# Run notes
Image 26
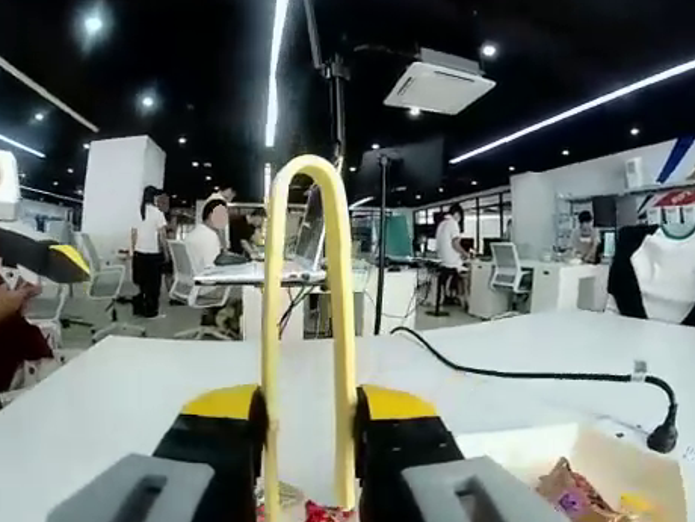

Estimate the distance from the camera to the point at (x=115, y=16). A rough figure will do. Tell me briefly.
1.6 meters from the camera.
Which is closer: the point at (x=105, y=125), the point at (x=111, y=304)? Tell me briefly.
The point at (x=111, y=304) is closest.
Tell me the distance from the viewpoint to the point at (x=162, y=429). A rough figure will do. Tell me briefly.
It's 0.2 meters away.
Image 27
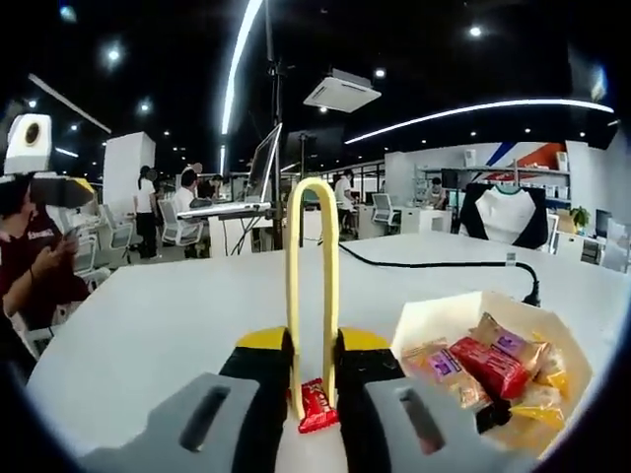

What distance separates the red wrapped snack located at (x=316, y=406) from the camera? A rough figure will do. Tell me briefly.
Estimated at 0.1 meters.
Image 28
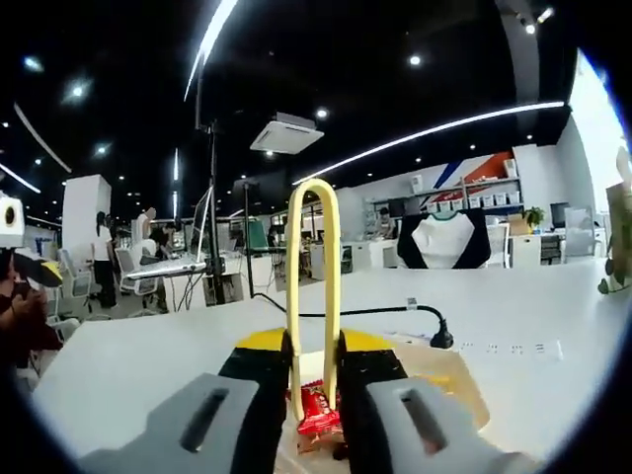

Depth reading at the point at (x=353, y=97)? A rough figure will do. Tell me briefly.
2.5 meters from the camera.
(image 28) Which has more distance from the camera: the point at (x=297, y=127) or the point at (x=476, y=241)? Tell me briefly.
The farther one is the point at (x=297, y=127).
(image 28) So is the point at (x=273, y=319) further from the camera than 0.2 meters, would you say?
Yep.
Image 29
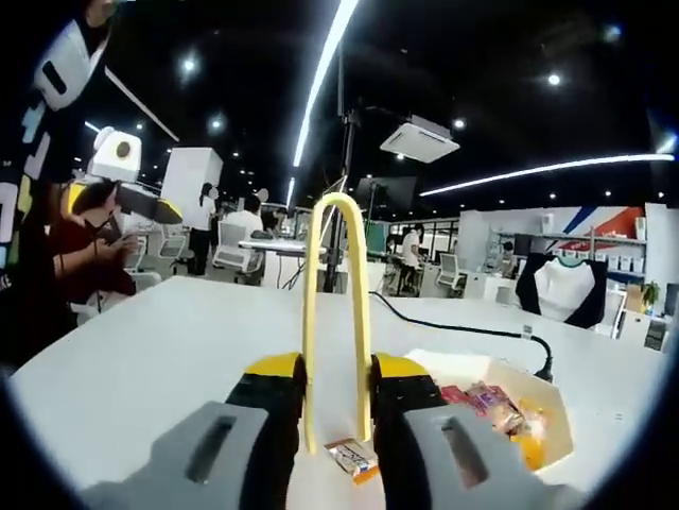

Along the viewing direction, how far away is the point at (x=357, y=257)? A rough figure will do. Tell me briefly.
I'd say 0.1 meters.
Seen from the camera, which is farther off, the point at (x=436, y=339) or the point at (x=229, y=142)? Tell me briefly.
The point at (x=229, y=142) is farther.
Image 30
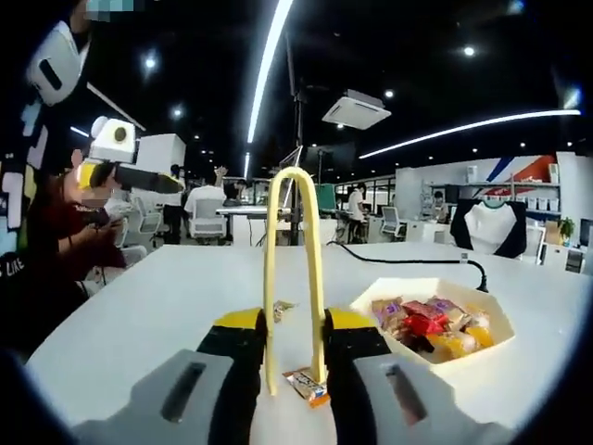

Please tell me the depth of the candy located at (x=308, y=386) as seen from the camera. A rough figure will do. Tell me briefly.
Close to 0.1 meters.
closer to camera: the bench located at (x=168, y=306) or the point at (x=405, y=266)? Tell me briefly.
The bench located at (x=168, y=306) is closest.
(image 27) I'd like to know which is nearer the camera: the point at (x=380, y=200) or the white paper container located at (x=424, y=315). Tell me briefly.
I'd say the white paper container located at (x=424, y=315).
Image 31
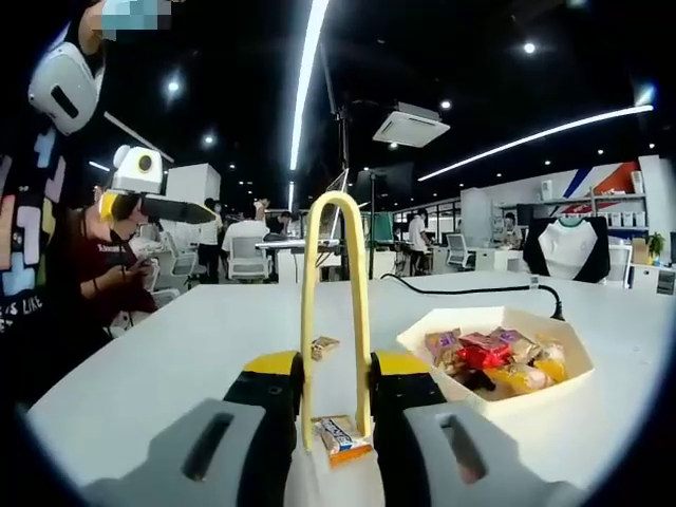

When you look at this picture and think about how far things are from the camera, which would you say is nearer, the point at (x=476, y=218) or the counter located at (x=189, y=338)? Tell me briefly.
The counter located at (x=189, y=338) sits closer.
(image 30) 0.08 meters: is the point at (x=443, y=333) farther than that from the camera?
Yep.
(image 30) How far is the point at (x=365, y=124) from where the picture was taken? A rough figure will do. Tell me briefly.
Maybe 3.1 meters.
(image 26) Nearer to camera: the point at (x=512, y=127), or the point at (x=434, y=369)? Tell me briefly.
the point at (x=434, y=369)
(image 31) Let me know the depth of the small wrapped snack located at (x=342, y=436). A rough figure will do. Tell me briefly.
That's 0.1 meters.
